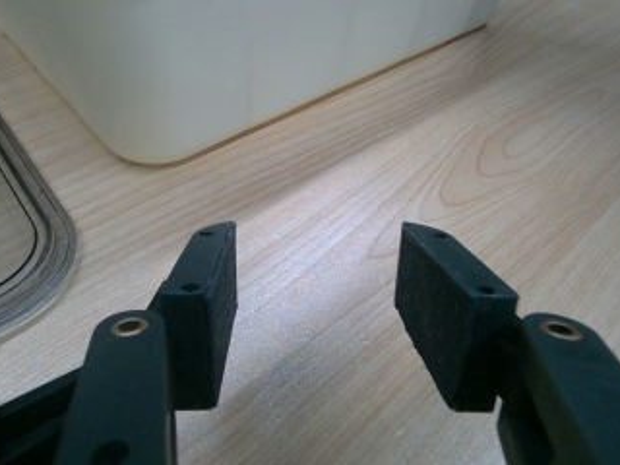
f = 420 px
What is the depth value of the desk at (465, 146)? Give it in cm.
About 20.8 centimetres.
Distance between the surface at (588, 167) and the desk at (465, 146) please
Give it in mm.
About 57 millimetres.
